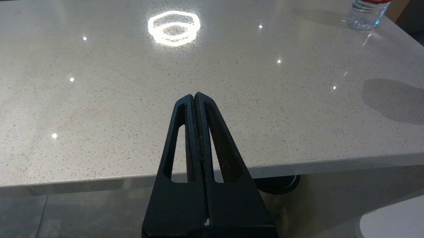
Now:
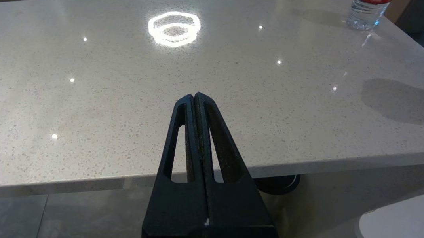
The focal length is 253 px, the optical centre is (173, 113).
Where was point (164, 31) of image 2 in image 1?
[164, 31]
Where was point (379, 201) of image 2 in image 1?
[380, 201]
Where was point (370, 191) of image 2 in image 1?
[370, 191]
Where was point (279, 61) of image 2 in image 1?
[279, 61]
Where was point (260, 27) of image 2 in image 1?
[260, 26]
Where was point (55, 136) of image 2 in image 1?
[54, 136]
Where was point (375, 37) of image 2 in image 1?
[375, 36]
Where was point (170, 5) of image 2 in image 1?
[170, 5]
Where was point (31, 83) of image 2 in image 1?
[30, 83]
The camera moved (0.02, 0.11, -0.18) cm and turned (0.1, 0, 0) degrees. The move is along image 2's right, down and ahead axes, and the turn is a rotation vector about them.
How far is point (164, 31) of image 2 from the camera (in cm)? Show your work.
Match in image 1: (164, 31)
Lens distortion: small
Corrected for the turn = (164, 31) rotated by (-0.1, 0, 0) degrees = (164, 31)
Disparity in x = 164 − 164 = 0 px, too small to triangulate
Depth by eye ≈ 57.8 cm
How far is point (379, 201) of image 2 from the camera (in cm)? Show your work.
Match in image 1: (380, 201)
Lens distortion: too large to triangulate
Depth by eye ≈ 57.9 cm
